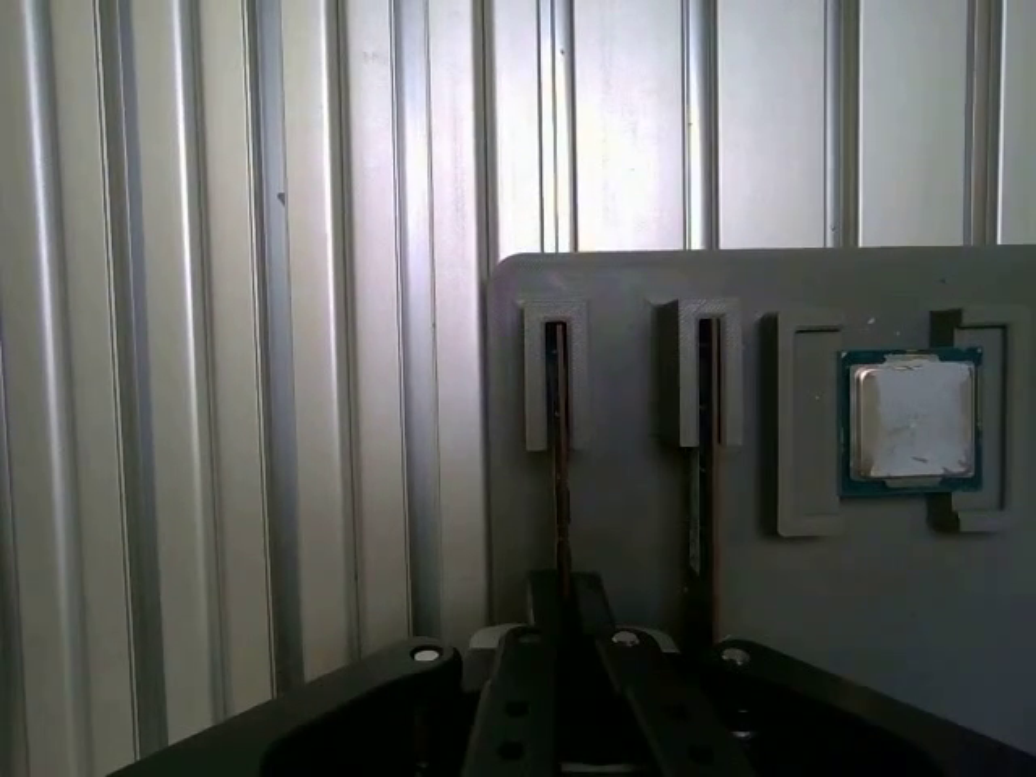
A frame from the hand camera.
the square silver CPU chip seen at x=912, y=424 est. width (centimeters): 3
